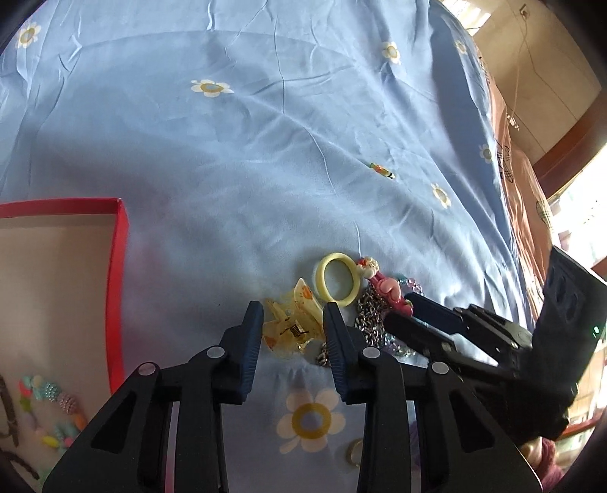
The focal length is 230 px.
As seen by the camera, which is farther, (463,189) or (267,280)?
(463,189)

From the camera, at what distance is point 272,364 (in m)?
0.12

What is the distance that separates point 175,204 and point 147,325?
79 millimetres

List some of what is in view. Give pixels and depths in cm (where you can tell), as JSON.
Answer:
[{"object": "red box", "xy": [118, 266], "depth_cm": 10.2}, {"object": "yellow ring band", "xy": [338, 279]}, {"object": "yellow translucent hair clip", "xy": [292, 326], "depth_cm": 11.9}, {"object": "small ring", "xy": [355, 451]}, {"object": "coloured bead bracelet", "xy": [49, 394]}]

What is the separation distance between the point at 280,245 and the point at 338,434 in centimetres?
13.6

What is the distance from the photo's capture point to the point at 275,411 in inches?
4.43

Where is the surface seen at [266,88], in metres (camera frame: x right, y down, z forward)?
(-0.030, -0.188, 0.226)

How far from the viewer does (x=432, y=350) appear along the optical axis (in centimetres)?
11.7

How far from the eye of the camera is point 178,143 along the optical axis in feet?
0.49

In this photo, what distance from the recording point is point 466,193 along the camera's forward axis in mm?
383

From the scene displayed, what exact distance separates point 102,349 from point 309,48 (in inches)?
15.98

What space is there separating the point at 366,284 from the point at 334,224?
0.05 metres

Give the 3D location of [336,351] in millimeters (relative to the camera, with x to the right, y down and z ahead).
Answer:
(17, 40, 85)

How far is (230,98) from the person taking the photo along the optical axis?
198 mm

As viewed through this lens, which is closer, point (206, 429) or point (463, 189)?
point (206, 429)

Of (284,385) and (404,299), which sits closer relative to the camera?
(284,385)

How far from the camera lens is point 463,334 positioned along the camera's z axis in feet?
0.46

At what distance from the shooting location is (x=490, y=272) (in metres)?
0.26
